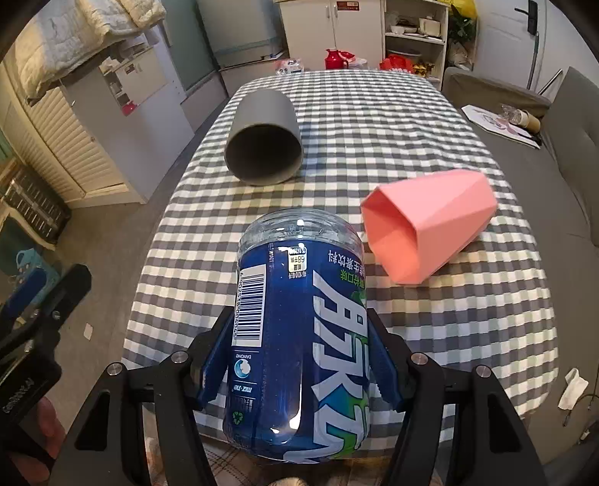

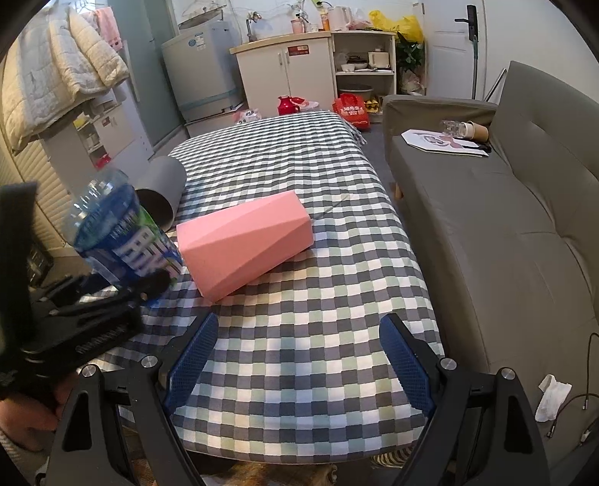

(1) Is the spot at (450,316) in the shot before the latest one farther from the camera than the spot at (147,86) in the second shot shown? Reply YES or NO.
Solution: NO
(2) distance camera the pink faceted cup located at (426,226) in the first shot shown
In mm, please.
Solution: 109 millimeters
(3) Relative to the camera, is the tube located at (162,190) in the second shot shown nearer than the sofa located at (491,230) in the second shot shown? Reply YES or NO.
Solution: YES
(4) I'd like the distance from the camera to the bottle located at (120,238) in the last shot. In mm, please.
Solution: 129 millimeters
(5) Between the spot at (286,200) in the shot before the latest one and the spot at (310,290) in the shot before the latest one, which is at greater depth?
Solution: The spot at (286,200) in the shot before the latest one
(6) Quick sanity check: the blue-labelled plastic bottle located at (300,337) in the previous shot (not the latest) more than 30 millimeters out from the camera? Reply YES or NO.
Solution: YES
